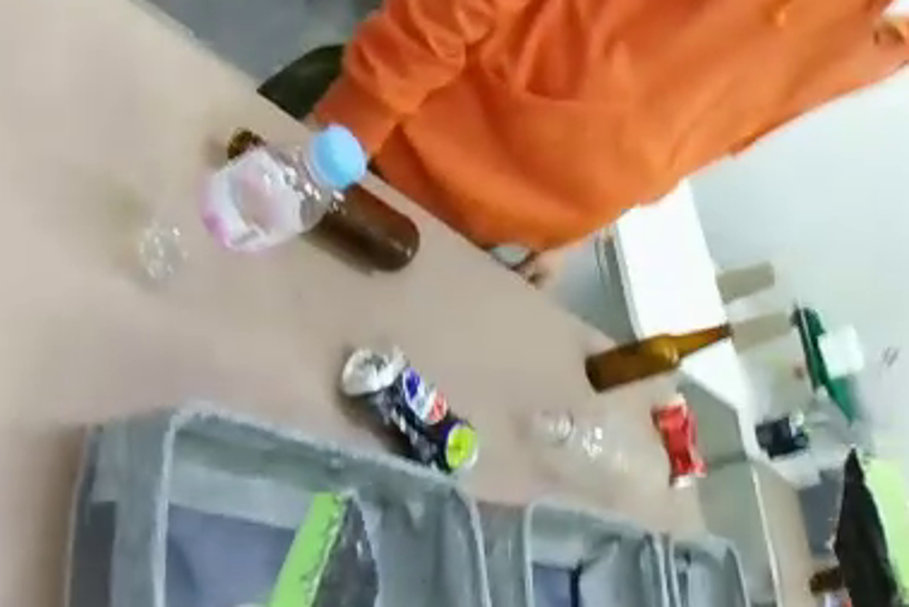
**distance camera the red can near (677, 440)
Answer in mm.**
Looking through the camera, the red can near (677, 440) is about 1241 millimetres away.

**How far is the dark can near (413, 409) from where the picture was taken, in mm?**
From the viewpoint of this photo, the dark can near (413, 409) is 670 millimetres away.

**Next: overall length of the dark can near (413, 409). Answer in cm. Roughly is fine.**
In real life, the dark can near (413, 409) is about 14 centimetres long.

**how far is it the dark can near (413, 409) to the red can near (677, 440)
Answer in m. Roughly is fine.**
The red can near (677, 440) lies at a distance from the dark can near (413, 409) of about 0.69 metres.

